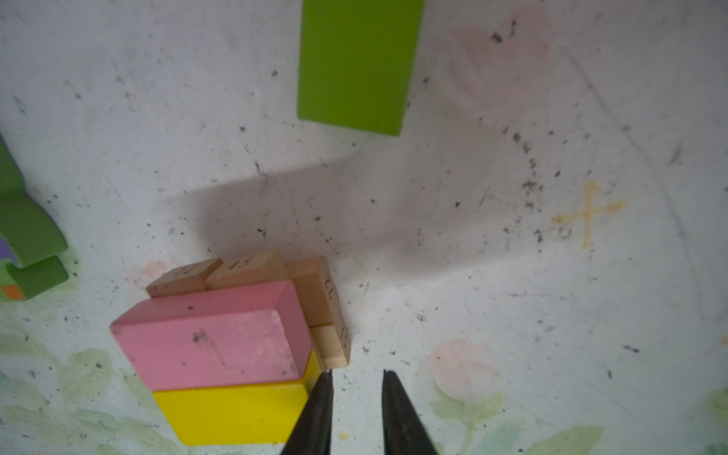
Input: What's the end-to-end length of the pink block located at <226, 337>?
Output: 0.062 m.
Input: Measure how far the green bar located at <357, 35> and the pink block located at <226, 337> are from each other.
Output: 0.088 m.
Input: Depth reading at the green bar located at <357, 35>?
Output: 0.062 m.
